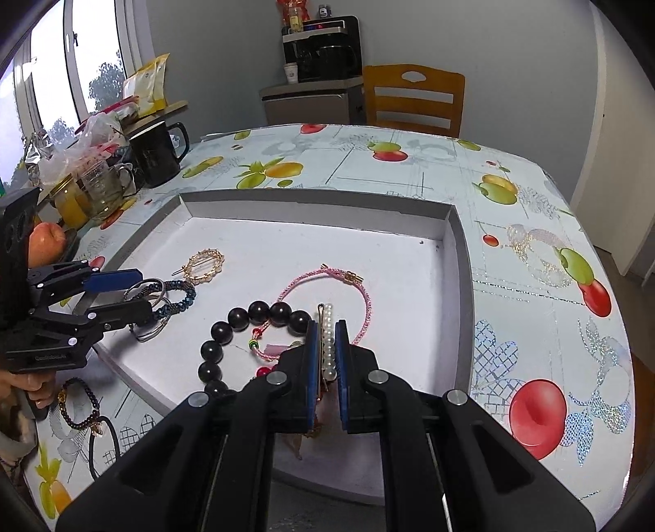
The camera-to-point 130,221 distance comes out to 31.3 cm.
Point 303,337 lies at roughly 15.4 cm from the camera.
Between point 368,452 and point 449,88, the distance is 109.6 cm.
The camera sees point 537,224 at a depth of 20.5 cm.
